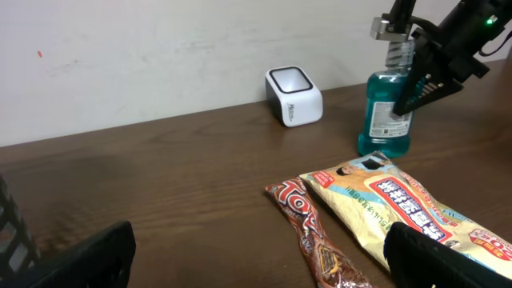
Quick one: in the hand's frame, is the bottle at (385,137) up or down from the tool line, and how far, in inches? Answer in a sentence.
The up/down offset of the bottle at (385,137) from the tool axis, in the end effector's frame, is 3.6 in down.
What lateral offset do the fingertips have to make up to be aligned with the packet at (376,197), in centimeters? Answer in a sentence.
Lining my fingers up with the packet at (376,197) takes a sideways move of 13.0 cm to the right.
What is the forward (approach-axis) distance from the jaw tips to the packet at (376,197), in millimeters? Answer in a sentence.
The approach depth from the fingertips to the packet at (376,197) is about 158 mm.
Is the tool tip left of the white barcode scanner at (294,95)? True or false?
true
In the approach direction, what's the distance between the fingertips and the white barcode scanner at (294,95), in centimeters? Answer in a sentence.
The gripper's remaining advance to be level with the white barcode scanner at (294,95) is 41.5 cm.
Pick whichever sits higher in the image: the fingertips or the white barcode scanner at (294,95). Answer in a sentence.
The white barcode scanner at (294,95) is higher in the image.
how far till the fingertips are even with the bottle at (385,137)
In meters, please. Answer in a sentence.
Only counting the approach direction, the bottle at (385,137) is forward of the fingertip plane by 0.289 m.
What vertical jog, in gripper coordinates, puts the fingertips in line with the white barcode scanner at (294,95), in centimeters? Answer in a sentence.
The gripper's vertical error to the white barcode scanner at (294,95), expressed in its own frame, is 6.2 cm down.
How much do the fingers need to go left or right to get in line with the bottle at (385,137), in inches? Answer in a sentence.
The side-to-side move that centers the gripper on the bottle at (385,137) is 7.6 in to the right.
